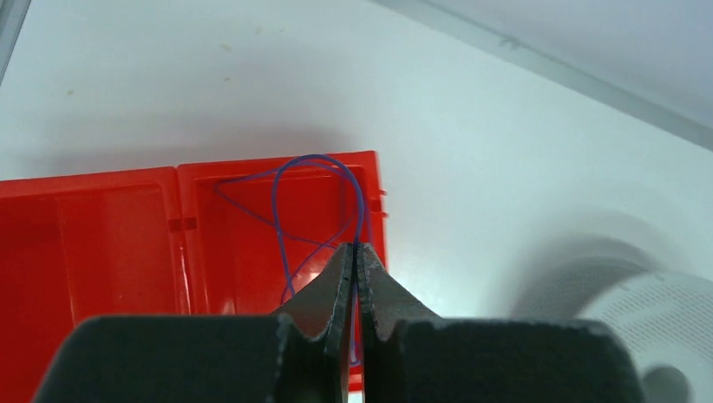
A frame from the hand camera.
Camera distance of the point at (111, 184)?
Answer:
approx. 8.9 inches
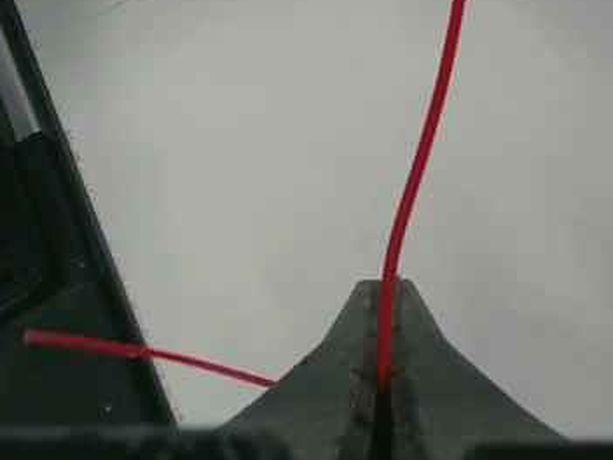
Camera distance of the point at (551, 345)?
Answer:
approx. 8.4 inches
